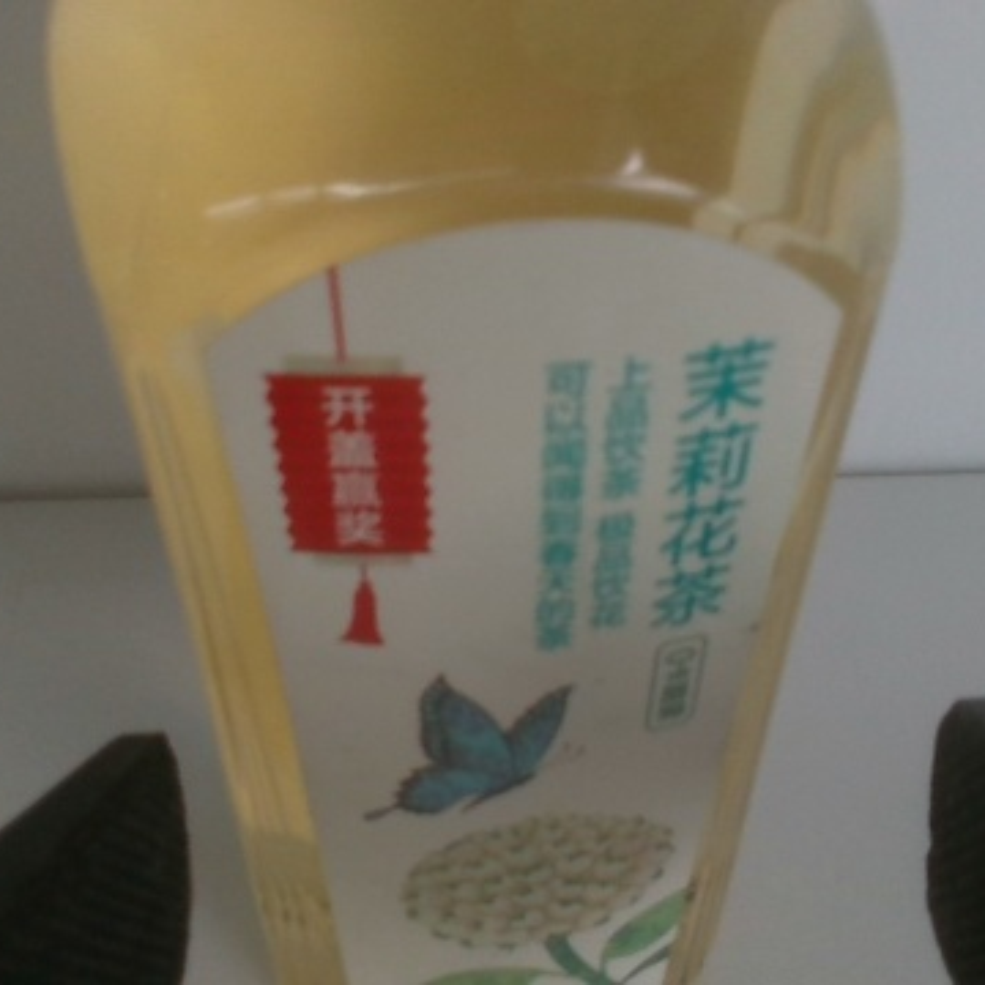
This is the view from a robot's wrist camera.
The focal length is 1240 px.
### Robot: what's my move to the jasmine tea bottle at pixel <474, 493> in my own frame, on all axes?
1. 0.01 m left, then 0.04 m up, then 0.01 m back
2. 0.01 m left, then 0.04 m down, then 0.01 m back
1

